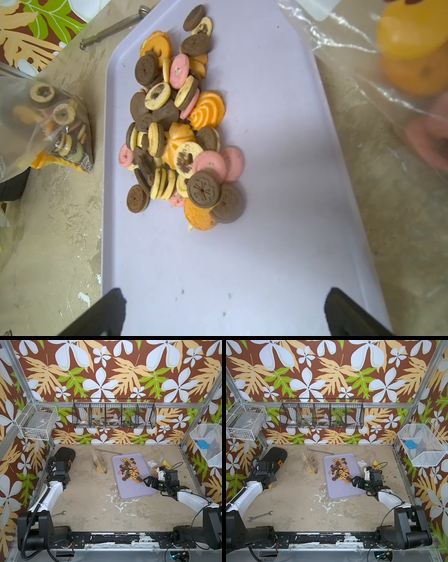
hand lateral shift for the cookies at (x=179, y=126) - left by 1.7 inches
end effector lateral offset to the smooth lilac tray at (x=249, y=270) - right by 0.7 inches
the cookies at (x=179, y=126) depth from viewpoint - 7.7 inches
forward reach from the jaw tips to the smooth lilac tray at (x=249, y=270) - 2.0 inches
